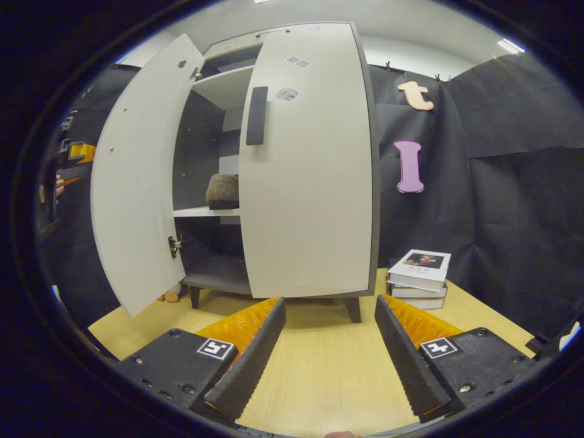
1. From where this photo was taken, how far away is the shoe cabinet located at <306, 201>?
About 370 mm
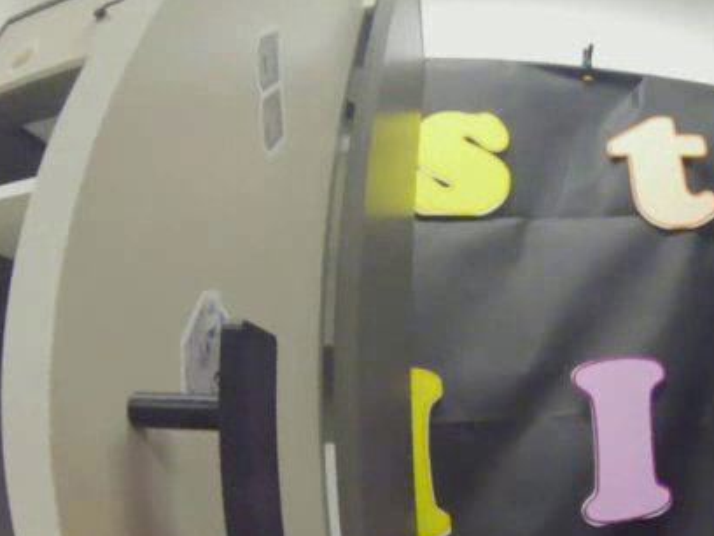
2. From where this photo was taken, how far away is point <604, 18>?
About 1429 mm
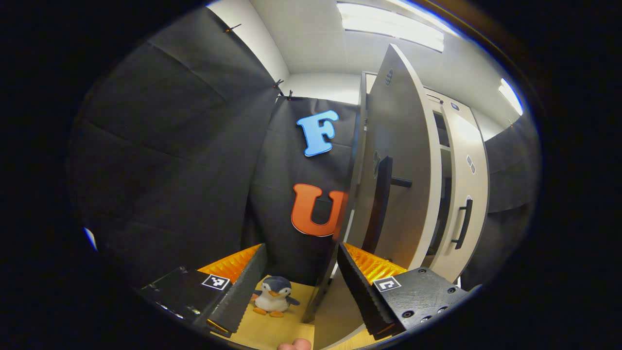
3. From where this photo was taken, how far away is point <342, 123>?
About 1017 mm
